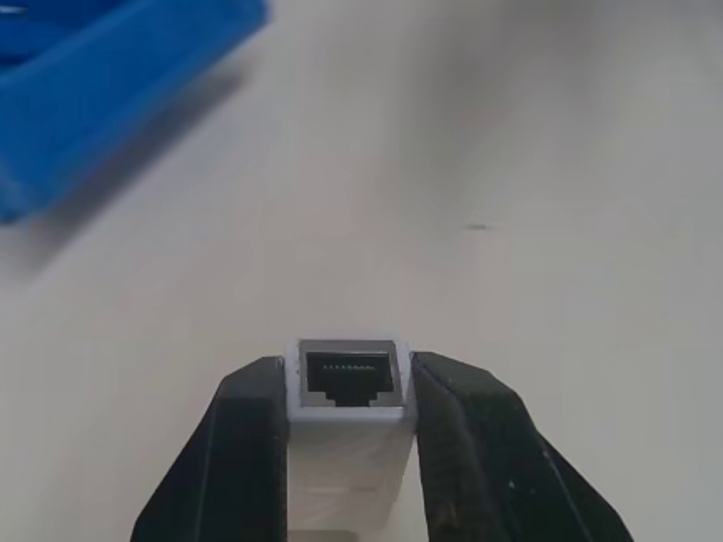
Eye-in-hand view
1. Depth estimate for the white coupler at pixel (x=344, y=396), please. Measure in centimeters. Digits only.
9.4
2. quick check: the spot at pixel (x=434, y=366) or the spot at pixel (x=204, y=164) closer to cam?
spot at pixel (x=434, y=366)
3. Say whether the spot at pixel (x=416, y=399) sits closer to the lens than the spot at pixel (x=20, y=94) does. (yes/no)
yes
4. Distance from the white coupler at pixel (x=344, y=396) to the spot at pixel (x=408, y=69)? Measure in centimeters. Digits only.
19.6
5. If I'm looking through this camera, how far away is the spot at pixel (x=436, y=361)? Measure in centimeters. Digits only.
9.5
